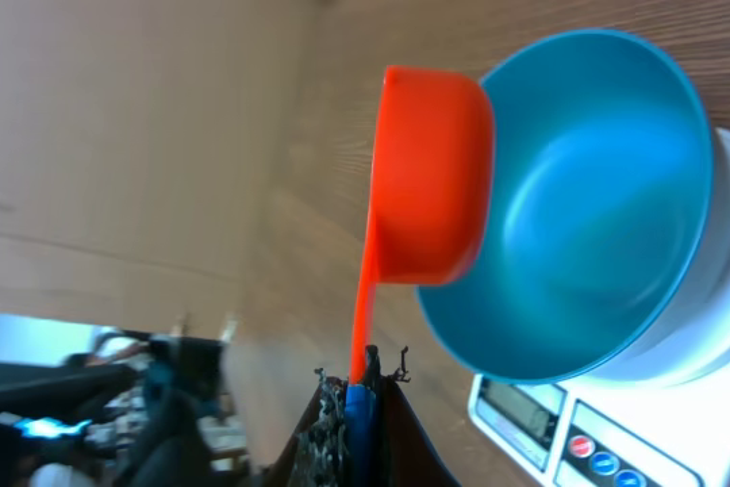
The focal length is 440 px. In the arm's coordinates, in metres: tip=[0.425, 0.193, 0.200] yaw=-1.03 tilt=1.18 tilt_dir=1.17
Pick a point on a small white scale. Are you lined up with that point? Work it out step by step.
Small white scale: pixel (650, 424)
Where the gripper would land if it went straight down: (719, 420)
Gap right in the image ≈ -0.030 m
Gap up in the image ≈ -0.002 m
Image right, in the arm's axes = (cos(yaw), sin(yaw)) = (cos(-1.03), sin(-1.03)) = (0.515, -0.857)
Image up, in the arm's axes = (-sin(yaw), cos(yaw)) = (0.857, 0.515)
Move = gap right · image right + gap up · image up = -0.030 · (0.515, -0.857) + (-0.002) · (0.857, 0.515) = (-0.017, 0.025) m
Goal = tip + move = (0.425, 0.193) + (-0.017, 0.025) = (0.408, 0.218) m
Distance to move = √((-0.017)² + 0.025²) = 0.030 m
Lined up (within 0.02 m)? 0.030 ≥ 0.02, so no
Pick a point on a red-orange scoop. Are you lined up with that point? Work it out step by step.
Red-orange scoop: pixel (431, 180)
Where the gripper would land if it went straight down: (719, 420)
Gap right in the image ≈ 0.018 m, ignoring height (the point only appears left of the landing spot because of the viewpoint)
Gap up in the image ≈ 0.047 m
Image right, in the arm's axes = (cos(yaw), sin(yaw)) = (cos(-1.03), sin(-1.03)) = (0.515, -0.857)
Image up, in the arm's axes = (-sin(yaw), cos(yaw)) = (0.857, 0.515)
Move = gap right · image right + gap up · image up = 0.018 · (0.515, -0.857) + 0.047 · (0.857, 0.515) = (0.050, 0.009) m
Goal = tip + move = (0.425, 0.193) + (0.050, 0.009) = (0.475, 0.202) m
Distance to move = √(0.050² + 0.009²) = 0.051 m
Lined up (within 0.02 m)? 0.051 ≥ 0.02, so no
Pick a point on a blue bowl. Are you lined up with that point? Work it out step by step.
Blue bowl: pixel (602, 177)
Where the gripper would land if it went straight down: (719, 420)
Gap right in the image ≈ -0.016 m
Gap up in the image ≈ 0.124 m
Image right, in the arm's axes = (cos(yaw), sin(yaw)) = (cos(-1.03), sin(-1.03)) = (0.515, -0.857)
Image up, in the arm's axes = (-sin(yaw), cos(yaw)) = (0.857, 0.515)
Move = gap right · image right + gap up · image up = -0.016 · (0.515, -0.857) + 0.124 · (0.857, 0.515) = (0.098, 0.078) m
Goal = tip + move = (0.425, 0.193) + (0.098, 0.078) = (0.523, 0.271) m
Distance to move = √(0.098² + 0.078²) = 0.125 m
Lined up (within 0.02 m)? 0.125 ≥ 0.02, so no
